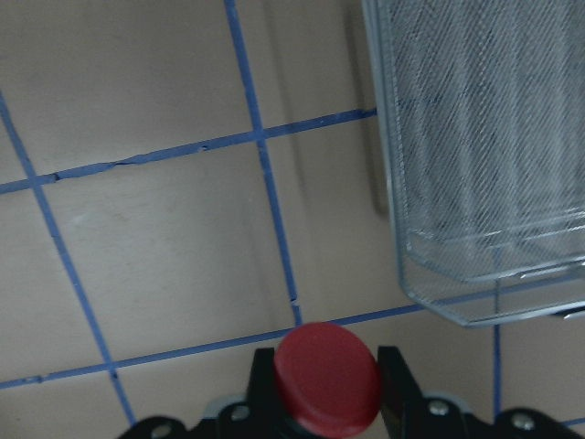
How far away does the spot at pixel [61, 175] sit from the point where this was shot? Tell me briefly.
43.6 cm.
Which is the far one, the spot at pixel [54, 173] or the spot at pixel [153, 333]? Tell me briefly.
Farther: the spot at pixel [153, 333]
Guess how far the spot at pixel [142, 46] is from the lens. Tell me briefly.
That's 39.5 cm.
